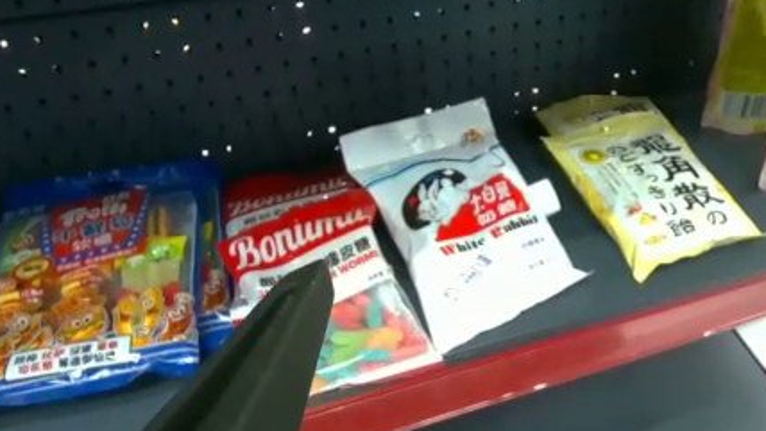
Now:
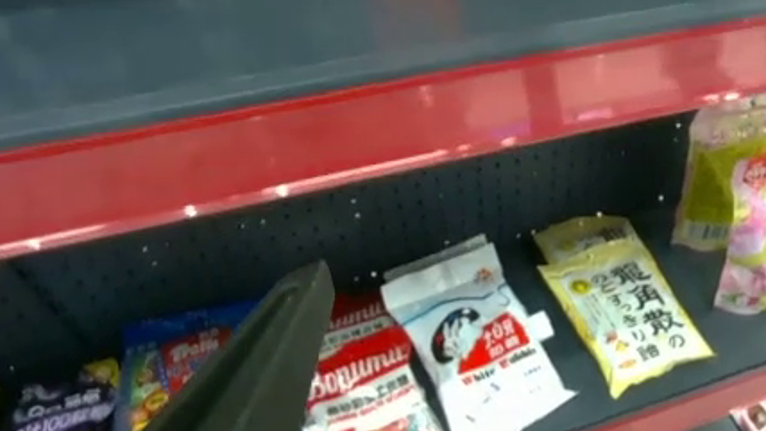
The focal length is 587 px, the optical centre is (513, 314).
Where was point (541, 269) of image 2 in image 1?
[544, 140]
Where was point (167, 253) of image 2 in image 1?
[57, 83]
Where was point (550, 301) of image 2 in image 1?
[556, 175]
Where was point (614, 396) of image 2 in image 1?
[639, 279]
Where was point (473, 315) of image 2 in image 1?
[457, 177]
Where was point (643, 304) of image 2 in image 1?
[672, 176]
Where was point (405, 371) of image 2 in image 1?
[366, 234]
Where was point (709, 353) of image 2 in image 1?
[757, 233]
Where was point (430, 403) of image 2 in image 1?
[398, 278]
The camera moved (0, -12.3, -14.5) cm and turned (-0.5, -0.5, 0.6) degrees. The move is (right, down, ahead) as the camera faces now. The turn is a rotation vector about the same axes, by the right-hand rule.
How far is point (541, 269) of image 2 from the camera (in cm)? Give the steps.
In image 1: (544, 140)
Lens distortion: small
Corrected for the turn = (544, 140) rotated by (0.5, 0.5, -0.6) degrees = (547, 134)
Parallax in y = 134 - 269 = -135 px
Pixels from centre = 134 - 314 = -180 px
Depth = (focal length × move down - pixels from centre × move ahead) / parallax = (587 × (-12.3) - (-180) × (-14.5)) / (-135) = (-7220.1 - 2610) / (-135) = -9830.1 / (-135) = 72.8 cm
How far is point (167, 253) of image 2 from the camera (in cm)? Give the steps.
In image 1: (57, 83)
Lens distortion: small
Corrected for the turn = (57, 83) rotated by (0.5, 0.5, -0.6) degrees = (61, 83)
Parallax in y = 83 - 253 = -170 px
Pixels from centre = 83 - 314 = -231 px
Depth = (focal length × move down - pixels from centre × move ahead) / parallax = (587 × (-12.3) - (-231) × (-14.5)) / (-170) = (-7220.1 - 3349.5) / (-170) = -10569.6 / (-170) = 62.2 cm
